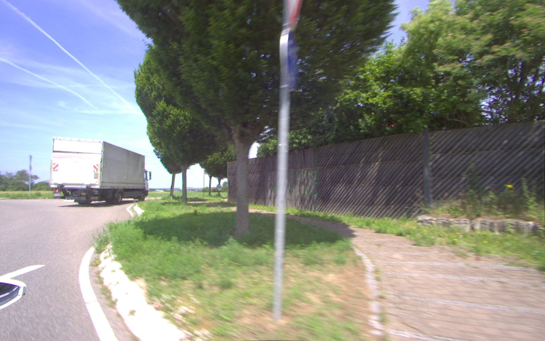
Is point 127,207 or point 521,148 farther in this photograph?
point 127,207

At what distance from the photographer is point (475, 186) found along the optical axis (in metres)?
8.02

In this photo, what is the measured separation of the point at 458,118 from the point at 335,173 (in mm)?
4795

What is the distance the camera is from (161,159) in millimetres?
21328

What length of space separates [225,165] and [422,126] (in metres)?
23.8

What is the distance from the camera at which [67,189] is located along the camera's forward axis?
15073 millimetres

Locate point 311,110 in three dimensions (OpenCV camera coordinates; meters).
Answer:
(0.84, -1.34, 6.01)

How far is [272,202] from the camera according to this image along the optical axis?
52.0 ft

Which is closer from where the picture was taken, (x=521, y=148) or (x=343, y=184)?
(x=521, y=148)

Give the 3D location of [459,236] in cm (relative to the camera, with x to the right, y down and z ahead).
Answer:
(480, 151, 717)

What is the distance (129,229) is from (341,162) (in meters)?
8.38

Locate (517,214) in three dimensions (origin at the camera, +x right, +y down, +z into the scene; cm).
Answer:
(592, 91, 674)

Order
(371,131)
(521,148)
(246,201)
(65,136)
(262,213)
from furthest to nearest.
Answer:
1. (65,136)
2. (262,213)
3. (371,131)
4. (521,148)
5. (246,201)

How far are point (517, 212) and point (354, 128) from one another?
5.59 m

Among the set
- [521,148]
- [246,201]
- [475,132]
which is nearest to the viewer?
[246,201]

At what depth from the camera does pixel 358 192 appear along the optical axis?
11141 mm

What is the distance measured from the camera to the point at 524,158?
7640 mm

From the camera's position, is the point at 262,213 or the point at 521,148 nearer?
the point at 521,148

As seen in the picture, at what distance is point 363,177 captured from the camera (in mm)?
10959

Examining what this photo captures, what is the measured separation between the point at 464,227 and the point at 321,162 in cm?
634

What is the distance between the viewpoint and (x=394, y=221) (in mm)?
9447

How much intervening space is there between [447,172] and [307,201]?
6185mm

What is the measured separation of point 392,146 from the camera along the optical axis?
1003 cm
